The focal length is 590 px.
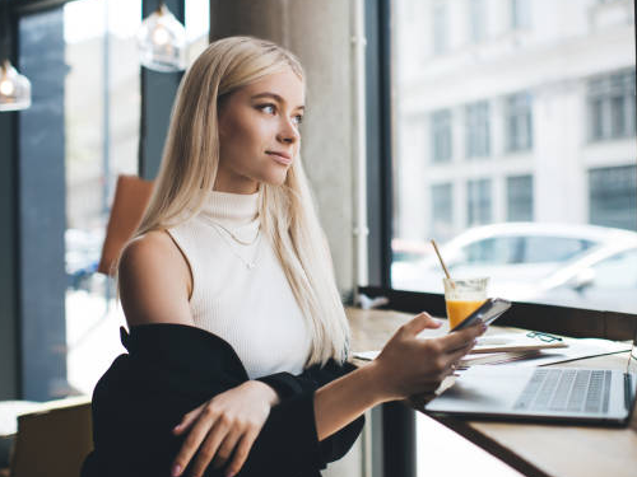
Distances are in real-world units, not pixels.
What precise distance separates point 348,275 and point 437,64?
20515mm

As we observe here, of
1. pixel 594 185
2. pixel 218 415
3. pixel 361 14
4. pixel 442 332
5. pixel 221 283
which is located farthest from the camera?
pixel 594 185

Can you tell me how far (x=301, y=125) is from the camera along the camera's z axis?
7.86 ft

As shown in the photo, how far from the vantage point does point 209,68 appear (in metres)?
1.24

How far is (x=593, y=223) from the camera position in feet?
57.7

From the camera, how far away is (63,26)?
12.3 ft

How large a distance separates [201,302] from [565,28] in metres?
19.5

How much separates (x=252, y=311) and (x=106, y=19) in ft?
9.97

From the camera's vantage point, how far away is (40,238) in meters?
3.78

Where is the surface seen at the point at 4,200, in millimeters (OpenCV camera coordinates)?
(-1914, -233, 3670)

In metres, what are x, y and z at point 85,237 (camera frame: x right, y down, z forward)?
(-1.52, -0.01, 3.93)

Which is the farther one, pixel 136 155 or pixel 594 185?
pixel 594 185

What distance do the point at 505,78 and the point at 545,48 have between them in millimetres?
1505

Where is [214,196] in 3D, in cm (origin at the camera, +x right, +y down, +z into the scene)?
(-22, -9, 127)

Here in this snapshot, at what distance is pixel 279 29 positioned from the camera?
237 centimetres

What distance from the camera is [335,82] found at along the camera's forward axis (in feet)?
8.12

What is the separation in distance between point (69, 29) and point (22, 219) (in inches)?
48.0

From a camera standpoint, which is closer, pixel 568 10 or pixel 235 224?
pixel 235 224

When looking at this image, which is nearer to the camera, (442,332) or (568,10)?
(442,332)

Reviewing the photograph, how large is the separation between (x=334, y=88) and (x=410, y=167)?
824 inches

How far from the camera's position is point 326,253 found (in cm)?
147

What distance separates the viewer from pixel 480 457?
2.14 metres

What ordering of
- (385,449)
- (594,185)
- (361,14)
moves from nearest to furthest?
(385,449)
(361,14)
(594,185)
